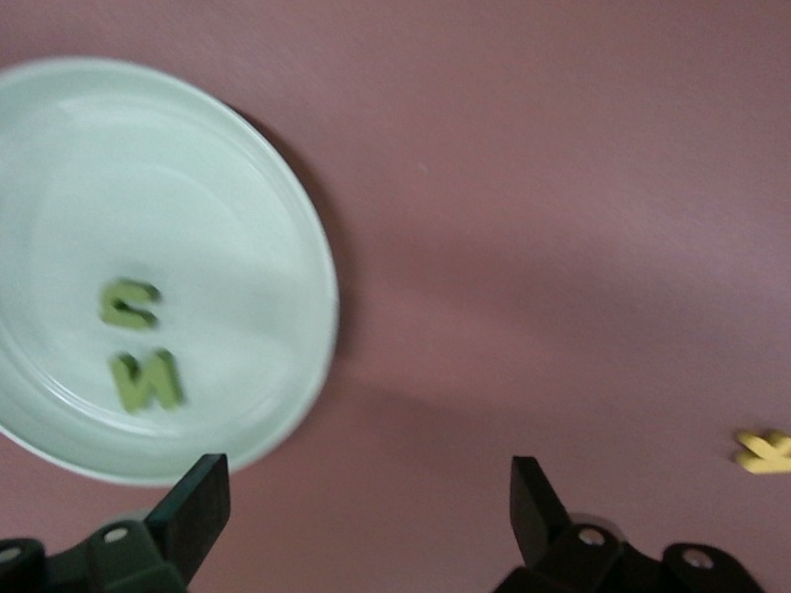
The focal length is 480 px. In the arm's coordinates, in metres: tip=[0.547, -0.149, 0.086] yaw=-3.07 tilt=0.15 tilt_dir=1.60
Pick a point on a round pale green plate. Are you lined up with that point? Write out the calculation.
Round pale green plate: pixel (303, 222)
Spot straight below the gripper: (381, 378)
Gap right in the image ≈ -0.031 m
Gap up in the image ≈ 0.083 m
Image right, in the arm's axes = (cos(yaw), sin(yaw)) = (cos(-3.07), sin(-3.07)) = (-0.997, -0.072)
Image up, in the arm's axes = (-sin(yaw), cos(yaw)) = (0.072, -0.997)
Move = gap right × image right + gap up × image up = -0.031 × (-0.997, -0.072) + 0.083 × (0.072, -0.997) = (0.037, -0.081) m
New position = tip + move = (0.547, -0.149) + (0.037, -0.081) = (0.584, -0.230) m
Length of the move = √(0.037² + (-0.081)²) = 0.089 m
Lined up (within 0.02 m)? 0.089 ≥ 0.02, so no
